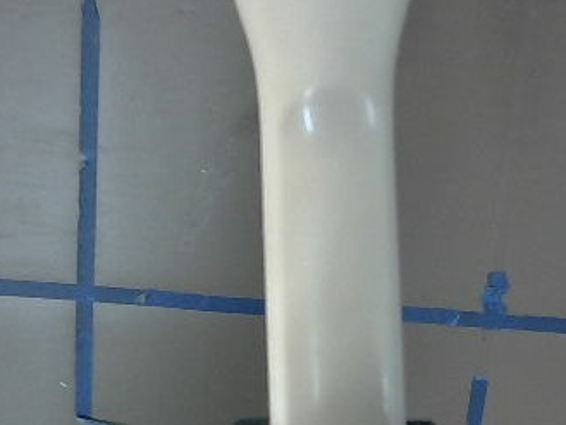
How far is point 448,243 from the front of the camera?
46.7cm

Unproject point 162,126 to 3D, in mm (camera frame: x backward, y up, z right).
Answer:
(-442, 48, -67)

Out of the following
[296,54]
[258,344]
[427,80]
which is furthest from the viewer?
[258,344]

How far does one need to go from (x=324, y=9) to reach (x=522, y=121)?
0.353 metres

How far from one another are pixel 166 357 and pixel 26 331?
84 mm

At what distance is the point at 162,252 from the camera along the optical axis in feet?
1.517

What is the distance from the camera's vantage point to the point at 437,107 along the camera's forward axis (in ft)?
1.457

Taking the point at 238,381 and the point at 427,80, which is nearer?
the point at 427,80

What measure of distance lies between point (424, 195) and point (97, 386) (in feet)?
0.742

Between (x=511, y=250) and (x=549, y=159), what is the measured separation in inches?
2.25

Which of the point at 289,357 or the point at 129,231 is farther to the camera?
the point at 129,231

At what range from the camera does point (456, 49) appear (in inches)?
17.13

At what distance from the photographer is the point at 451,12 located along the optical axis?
1.410ft

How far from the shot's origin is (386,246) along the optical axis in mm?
126

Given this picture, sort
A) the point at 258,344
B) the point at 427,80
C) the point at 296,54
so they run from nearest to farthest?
the point at 296,54
the point at 427,80
the point at 258,344

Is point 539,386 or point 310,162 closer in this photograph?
point 310,162

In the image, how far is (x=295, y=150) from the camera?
12.5 centimetres

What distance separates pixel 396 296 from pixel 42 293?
37.4 centimetres

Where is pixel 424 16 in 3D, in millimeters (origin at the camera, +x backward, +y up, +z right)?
(-430, 106, 76)

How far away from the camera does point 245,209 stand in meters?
0.457

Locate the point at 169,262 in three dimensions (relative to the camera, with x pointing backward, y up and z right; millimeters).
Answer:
(-464, -29, -66)

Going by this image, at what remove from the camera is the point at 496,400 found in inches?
19.52

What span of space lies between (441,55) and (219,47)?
0.121 metres
